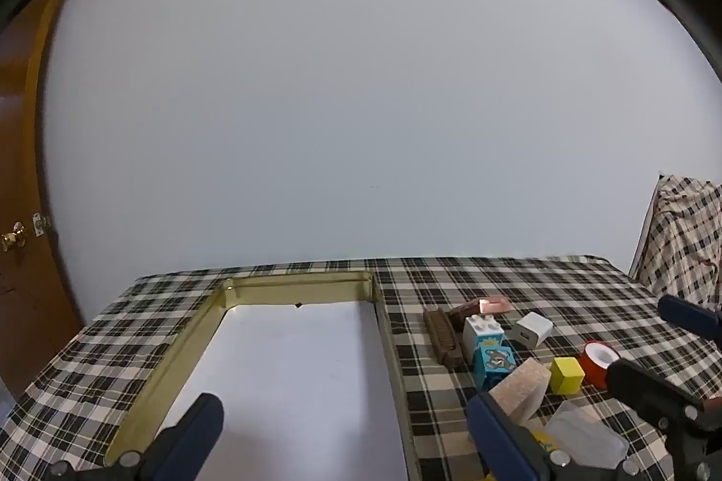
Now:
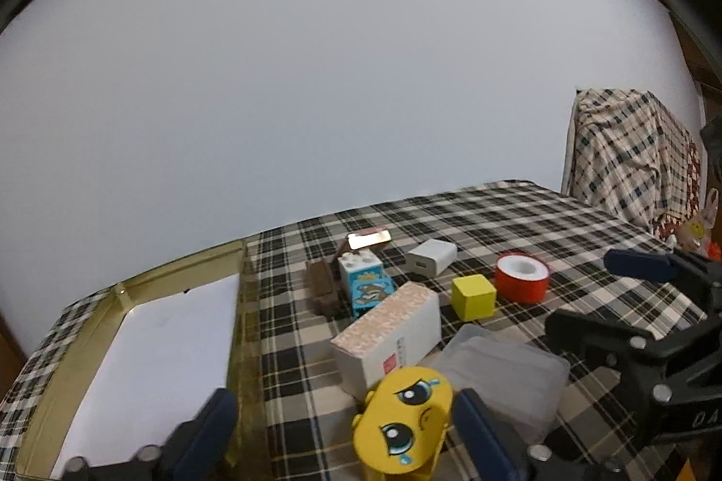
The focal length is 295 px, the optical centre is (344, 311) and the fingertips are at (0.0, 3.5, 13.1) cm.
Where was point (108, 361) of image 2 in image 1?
[209, 357]
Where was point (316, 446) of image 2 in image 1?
out of view
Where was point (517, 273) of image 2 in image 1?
[598, 360]
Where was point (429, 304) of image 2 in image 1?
[545, 381]
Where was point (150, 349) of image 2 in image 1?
[263, 356]
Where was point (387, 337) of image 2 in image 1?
[520, 404]
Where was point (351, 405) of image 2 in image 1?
[474, 451]
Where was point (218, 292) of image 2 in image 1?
[336, 315]
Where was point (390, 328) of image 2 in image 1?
[522, 397]
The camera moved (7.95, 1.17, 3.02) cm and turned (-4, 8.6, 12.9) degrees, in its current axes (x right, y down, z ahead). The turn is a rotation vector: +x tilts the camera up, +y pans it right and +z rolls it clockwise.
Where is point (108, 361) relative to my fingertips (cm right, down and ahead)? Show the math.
In image 1: (209, 357)
Lens distortion: too large to triangulate
Depth ≈ 23.4 cm
Right of the camera ≈ -24.8 cm
Down from the camera ≈ 5.2 cm
From the fingertips = (right, down, depth) - fingertips = (-24.8, 5.2, 23.4) - (0.0, 3.5, 13.1) = (-24.8, 1.7, 10.3) cm
Would closing now pinch that exact spot? no
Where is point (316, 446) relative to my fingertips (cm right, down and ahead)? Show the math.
In image 1: out of view, so can't triangulate
Depth ≈ 15.0 cm
Right of the camera ≈ -1.5 cm
Down from the camera ≈ 7.4 cm
From the fingertips = (right, down, depth) - fingertips = (-1.5, 7.4, 15.0) - (0.0, 3.5, 13.1) = (-1.5, 3.9, 1.9) cm
Would closing now pinch that exact spot? no
